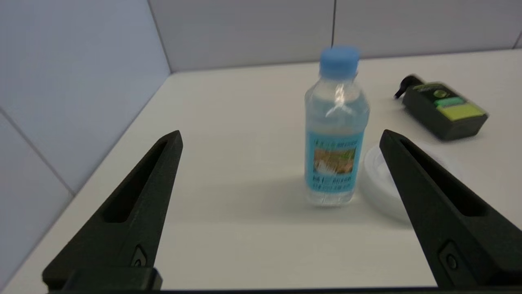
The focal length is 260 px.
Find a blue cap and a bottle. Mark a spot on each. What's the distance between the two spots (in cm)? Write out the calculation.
Blue cap: at (339, 56), depth ≈ 22.7 cm
Bottle: at (336, 103), depth ≈ 23.7 cm
Gap in the image plane ≈ 3.9 cm
Depth gap = 23.7 - 22.7 = 1.0 cm
Straight-line distance = √(gap in the image plane² + depth gap²) = √(3.9² + 1.0²) = 4.0 cm
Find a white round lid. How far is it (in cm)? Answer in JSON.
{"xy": [376, 180], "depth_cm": 29.2}
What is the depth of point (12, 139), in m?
0.29
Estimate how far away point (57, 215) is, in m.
0.34
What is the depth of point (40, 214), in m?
0.32
